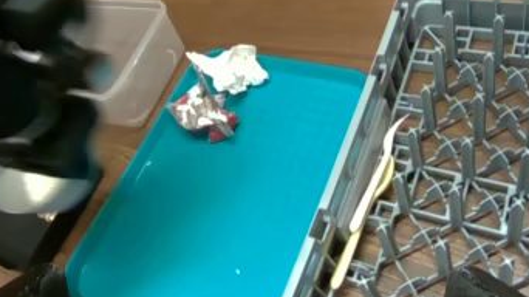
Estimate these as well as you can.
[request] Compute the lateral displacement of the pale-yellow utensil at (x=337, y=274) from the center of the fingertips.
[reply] 8.0 cm right
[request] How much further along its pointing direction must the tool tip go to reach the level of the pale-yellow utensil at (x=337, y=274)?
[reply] 31.5 cm
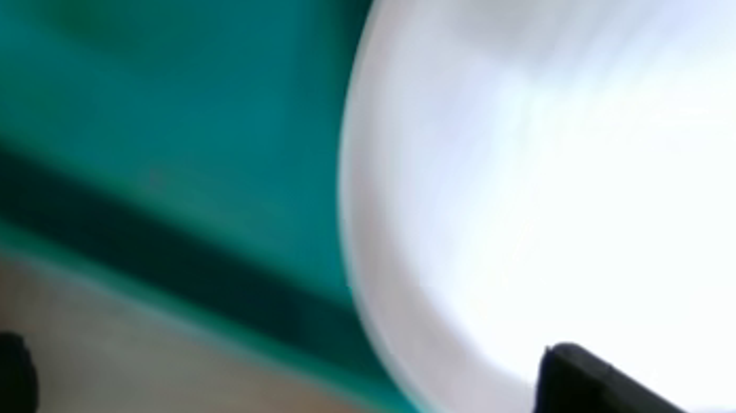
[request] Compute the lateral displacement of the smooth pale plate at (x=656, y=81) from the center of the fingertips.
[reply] 7.8 cm right
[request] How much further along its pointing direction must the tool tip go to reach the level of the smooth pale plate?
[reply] 6.1 cm
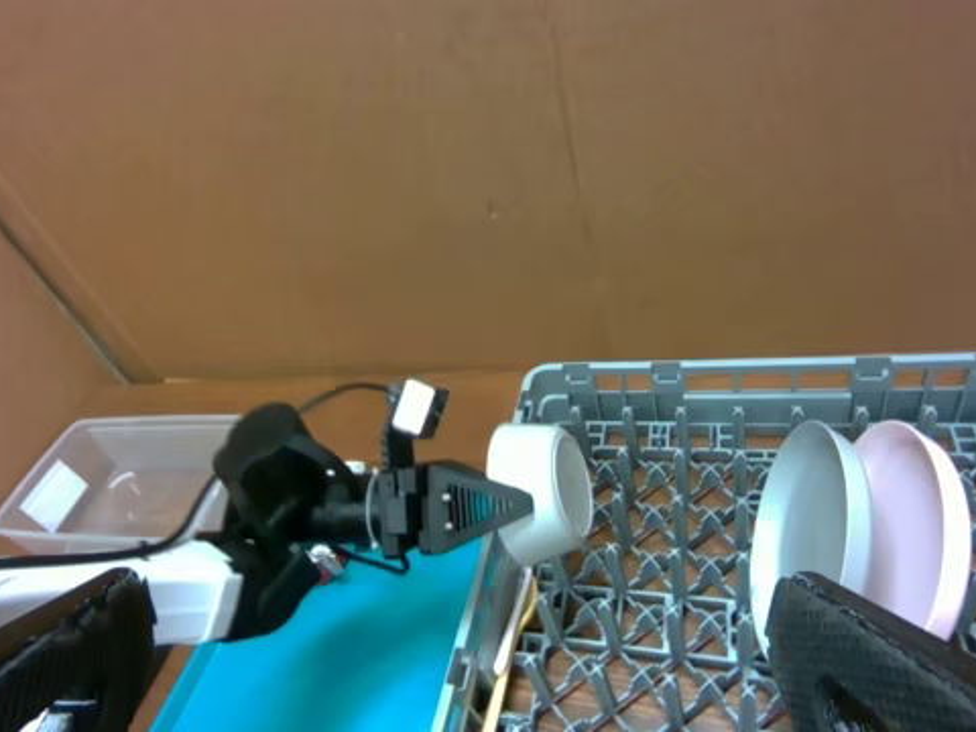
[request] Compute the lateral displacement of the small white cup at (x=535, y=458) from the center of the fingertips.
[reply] 5.5 cm right
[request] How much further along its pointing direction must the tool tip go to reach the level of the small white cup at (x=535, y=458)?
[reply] 35.6 cm
